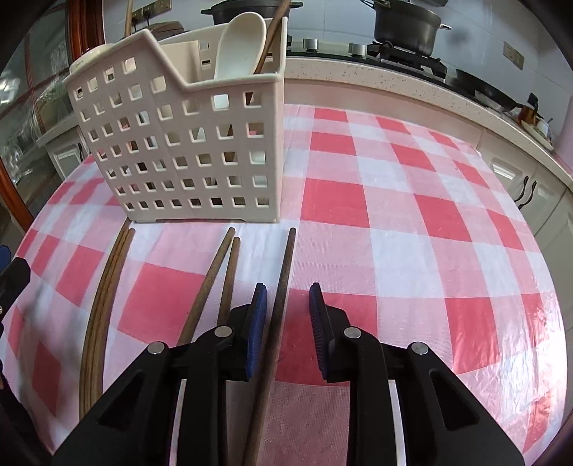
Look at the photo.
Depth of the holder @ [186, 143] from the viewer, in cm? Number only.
11.3
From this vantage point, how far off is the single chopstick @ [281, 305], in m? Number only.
0.128
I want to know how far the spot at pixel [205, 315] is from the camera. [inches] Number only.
4.8
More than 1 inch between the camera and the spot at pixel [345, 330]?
yep
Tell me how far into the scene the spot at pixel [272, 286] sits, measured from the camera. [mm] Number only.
136
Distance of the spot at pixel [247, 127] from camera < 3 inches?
nope
